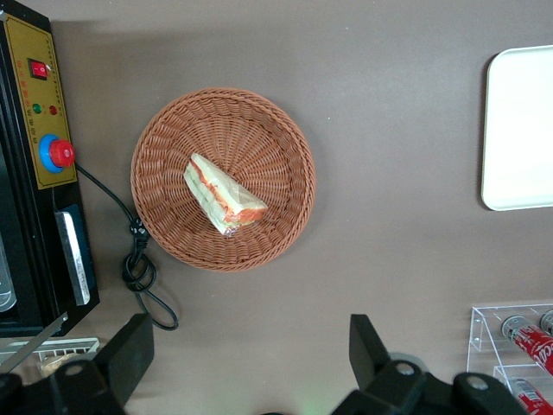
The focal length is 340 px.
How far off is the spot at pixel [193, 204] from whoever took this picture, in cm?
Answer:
57.9 centimetres
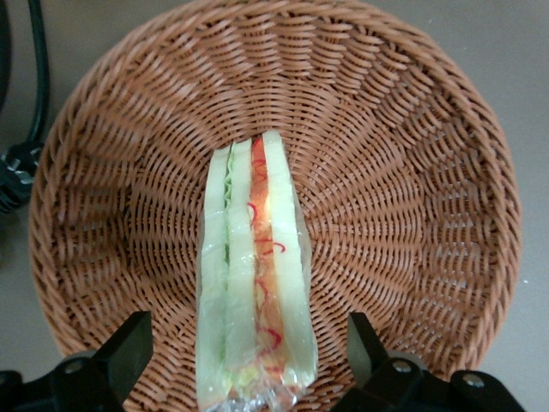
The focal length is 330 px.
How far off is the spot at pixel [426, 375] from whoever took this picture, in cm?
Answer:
10.6 centimetres
